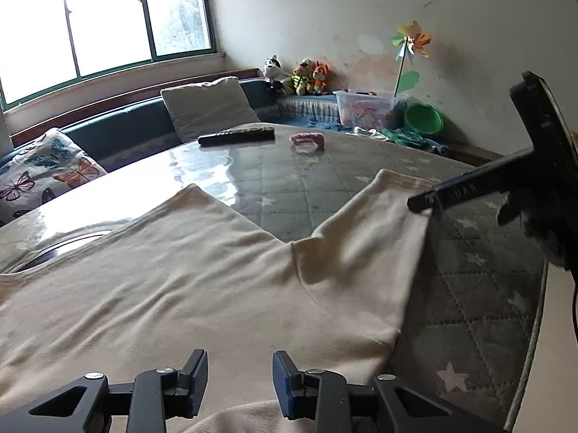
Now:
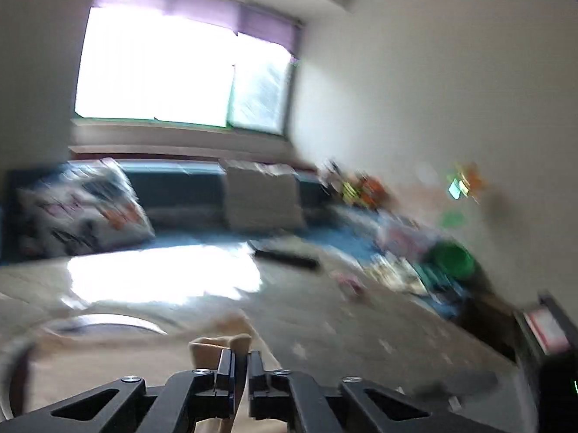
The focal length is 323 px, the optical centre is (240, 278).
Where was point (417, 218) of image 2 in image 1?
[373, 88]
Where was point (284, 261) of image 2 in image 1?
[236, 141]
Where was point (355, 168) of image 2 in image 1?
[297, 59]
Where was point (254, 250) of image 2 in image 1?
[202, 139]
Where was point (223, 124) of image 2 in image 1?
[151, 57]
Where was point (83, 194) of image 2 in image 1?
[34, 169]
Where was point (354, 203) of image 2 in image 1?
[307, 92]
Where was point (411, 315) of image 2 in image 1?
[385, 152]
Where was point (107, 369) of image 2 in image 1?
[63, 286]
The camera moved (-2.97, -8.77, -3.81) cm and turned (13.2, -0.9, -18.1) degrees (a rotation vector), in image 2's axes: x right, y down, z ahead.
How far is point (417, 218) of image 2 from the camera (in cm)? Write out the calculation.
Same point in image 1: (373, 88)
Lens distortion: too large to triangulate
Estimated depth: about 201.5 cm
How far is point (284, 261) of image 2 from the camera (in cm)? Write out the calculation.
Same point in image 1: (236, 141)
Lens distortion: too large to triangulate
Estimated depth: about 73.4 cm
